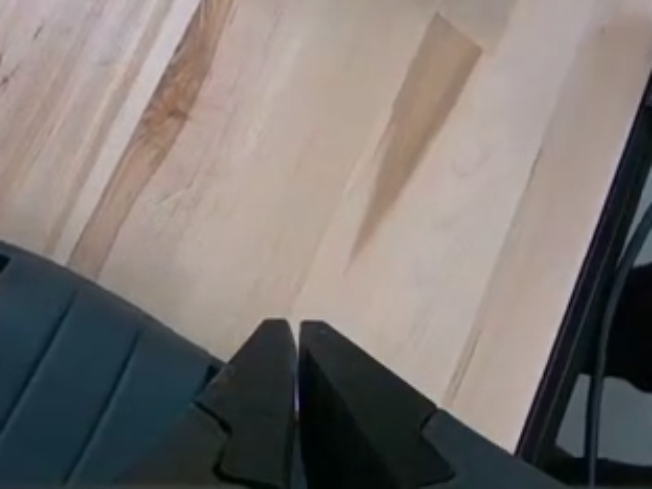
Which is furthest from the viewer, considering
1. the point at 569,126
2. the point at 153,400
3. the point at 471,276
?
the point at 569,126

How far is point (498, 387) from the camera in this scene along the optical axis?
1.095 ft

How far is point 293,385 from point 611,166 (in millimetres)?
327

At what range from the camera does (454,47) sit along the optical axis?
1.035 feet

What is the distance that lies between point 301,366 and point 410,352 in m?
0.224

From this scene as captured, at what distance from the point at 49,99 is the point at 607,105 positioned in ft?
0.911

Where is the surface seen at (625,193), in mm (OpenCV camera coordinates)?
(154, -27, 371)

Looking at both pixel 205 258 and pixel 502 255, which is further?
pixel 502 255

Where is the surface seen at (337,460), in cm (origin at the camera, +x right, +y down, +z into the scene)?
(0.1, 2.5, 7.8)

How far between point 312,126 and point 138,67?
7.5 centimetres

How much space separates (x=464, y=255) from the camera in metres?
0.322

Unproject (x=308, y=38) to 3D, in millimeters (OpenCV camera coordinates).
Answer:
(-8, -85, 278)

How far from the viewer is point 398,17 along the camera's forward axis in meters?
0.300

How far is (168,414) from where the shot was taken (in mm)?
190

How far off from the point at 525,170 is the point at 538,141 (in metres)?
0.017

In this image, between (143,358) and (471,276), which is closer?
(143,358)

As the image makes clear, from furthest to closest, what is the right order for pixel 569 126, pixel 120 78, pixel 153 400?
pixel 569 126 → pixel 120 78 → pixel 153 400

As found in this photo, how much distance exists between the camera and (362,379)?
0.082m

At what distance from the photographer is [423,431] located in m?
0.070

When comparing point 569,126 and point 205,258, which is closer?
point 205,258

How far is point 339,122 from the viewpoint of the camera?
287 mm

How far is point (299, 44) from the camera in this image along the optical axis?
0.907ft

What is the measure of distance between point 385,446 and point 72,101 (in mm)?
203
